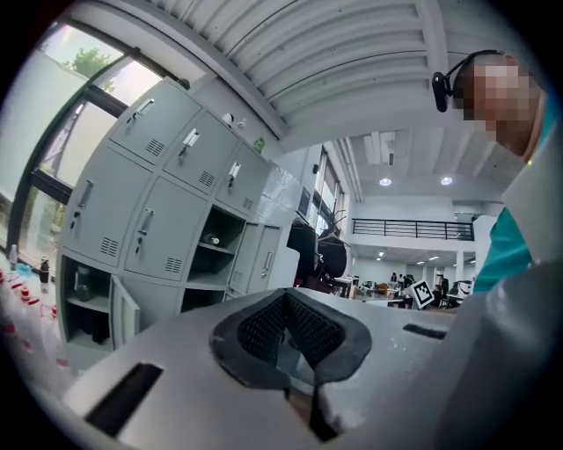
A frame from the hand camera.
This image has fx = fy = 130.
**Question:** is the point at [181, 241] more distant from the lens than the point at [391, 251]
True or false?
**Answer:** False

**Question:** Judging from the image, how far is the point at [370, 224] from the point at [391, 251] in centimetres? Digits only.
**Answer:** 158

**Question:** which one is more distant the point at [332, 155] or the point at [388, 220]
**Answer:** point at [388, 220]

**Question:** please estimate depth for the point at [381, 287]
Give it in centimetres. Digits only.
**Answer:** 446

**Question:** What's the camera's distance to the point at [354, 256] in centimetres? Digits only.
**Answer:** 567

